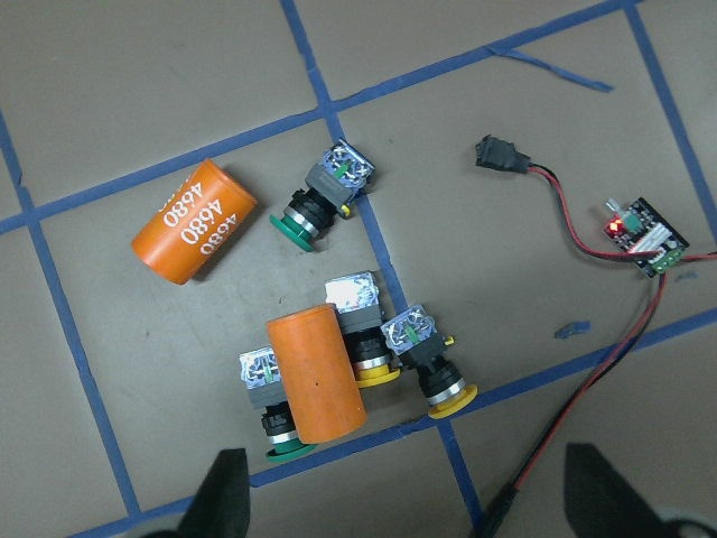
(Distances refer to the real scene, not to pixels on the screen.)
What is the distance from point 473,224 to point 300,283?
0.14m

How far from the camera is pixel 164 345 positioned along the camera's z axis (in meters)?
0.39

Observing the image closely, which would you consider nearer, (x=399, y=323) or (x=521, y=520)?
(x=399, y=323)

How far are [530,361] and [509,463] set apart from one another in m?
0.08

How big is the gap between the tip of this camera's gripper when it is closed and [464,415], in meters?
0.24

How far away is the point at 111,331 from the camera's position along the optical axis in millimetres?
389

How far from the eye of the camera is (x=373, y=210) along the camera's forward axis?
0.39 meters

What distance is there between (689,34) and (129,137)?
1.400 feet

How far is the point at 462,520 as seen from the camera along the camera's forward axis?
1.256 feet

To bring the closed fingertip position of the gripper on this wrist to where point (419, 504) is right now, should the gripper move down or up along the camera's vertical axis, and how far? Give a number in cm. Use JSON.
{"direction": "down", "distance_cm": 11.5}

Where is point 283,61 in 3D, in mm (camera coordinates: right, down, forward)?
(-58, -158, 391)

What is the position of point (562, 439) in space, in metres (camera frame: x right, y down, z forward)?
(0.148, 0.125, 0.383)

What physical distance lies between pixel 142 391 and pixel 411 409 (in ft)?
0.66

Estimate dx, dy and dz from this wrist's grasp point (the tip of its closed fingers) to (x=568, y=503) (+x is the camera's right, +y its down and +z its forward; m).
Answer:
(0.044, 0.006, -0.018)

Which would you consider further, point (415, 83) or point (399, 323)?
point (415, 83)

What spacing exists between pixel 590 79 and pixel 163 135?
32.3cm

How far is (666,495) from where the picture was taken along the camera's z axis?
0.38 meters

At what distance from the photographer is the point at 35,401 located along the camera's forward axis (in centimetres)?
38.9

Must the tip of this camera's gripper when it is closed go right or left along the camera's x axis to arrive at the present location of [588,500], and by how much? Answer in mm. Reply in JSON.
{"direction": "right", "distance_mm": 44}

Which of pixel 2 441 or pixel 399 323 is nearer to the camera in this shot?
pixel 399 323

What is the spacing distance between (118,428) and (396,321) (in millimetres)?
224

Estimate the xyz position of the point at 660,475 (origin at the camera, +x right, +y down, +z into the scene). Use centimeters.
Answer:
(22.0, 15.1, 38.1)

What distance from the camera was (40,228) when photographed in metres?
0.39

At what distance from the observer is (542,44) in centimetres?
38.7

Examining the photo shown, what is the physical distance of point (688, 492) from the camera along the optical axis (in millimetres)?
381
